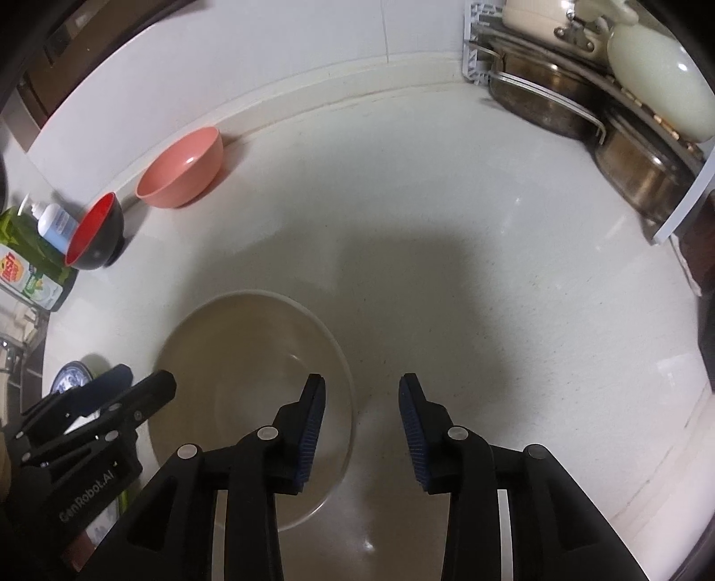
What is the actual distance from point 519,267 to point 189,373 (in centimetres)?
24.2

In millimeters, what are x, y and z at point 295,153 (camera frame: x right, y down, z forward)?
(-76, -177, 277)

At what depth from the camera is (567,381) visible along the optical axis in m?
0.145

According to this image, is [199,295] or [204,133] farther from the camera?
[204,133]

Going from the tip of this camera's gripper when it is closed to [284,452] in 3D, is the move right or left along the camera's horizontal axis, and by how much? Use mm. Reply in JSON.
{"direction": "left", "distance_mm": 24}

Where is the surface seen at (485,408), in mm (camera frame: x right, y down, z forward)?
(75, 62, 149)

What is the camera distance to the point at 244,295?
142mm

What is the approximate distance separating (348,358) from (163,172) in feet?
1.154

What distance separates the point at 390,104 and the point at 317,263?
0.275 metres

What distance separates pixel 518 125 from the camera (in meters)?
0.267

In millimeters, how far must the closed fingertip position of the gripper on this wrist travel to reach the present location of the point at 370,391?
38

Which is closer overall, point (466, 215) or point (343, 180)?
point (466, 215)

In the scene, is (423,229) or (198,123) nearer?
(423,229)

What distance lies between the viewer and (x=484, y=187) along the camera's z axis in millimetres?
221

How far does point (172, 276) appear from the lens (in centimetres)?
22.8

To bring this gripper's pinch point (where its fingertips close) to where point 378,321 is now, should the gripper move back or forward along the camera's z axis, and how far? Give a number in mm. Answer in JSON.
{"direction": "forward", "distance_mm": 52}

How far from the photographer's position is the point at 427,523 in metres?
0.124

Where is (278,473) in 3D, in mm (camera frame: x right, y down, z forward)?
(-23, 46, 63)

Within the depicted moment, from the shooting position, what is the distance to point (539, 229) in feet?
0.643

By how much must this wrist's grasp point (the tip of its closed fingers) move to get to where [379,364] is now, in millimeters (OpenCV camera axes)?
(10, 0, 40)

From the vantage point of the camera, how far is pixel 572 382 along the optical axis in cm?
14.4

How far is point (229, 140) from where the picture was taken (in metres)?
0.316

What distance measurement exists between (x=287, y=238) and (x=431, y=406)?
0.602 ft

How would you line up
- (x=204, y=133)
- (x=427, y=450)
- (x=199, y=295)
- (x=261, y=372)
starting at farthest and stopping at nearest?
(x=204, y=133)
(x=199, y=295)
(x=261, y=372)
(x=427, y=450)

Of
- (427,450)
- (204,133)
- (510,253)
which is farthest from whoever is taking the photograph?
(204,133)

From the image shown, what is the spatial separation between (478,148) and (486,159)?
0.021 meters

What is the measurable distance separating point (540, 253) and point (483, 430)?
14.4 cm
